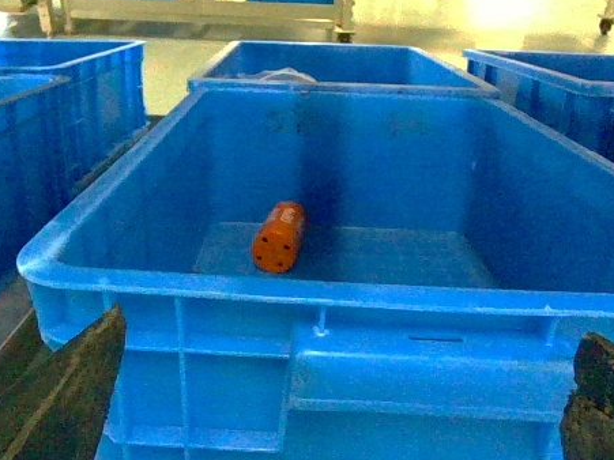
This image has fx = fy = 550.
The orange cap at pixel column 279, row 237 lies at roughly 51.6 cm from the camera.
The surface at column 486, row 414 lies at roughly 20.0 cm from the camera.
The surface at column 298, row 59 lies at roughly 94.8 cm from the camera.
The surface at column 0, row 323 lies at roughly 40.5 cm from the camera.
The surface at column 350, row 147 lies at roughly 59.6 cm from the camera.
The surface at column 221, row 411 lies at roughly 21.6 cm from the camera.
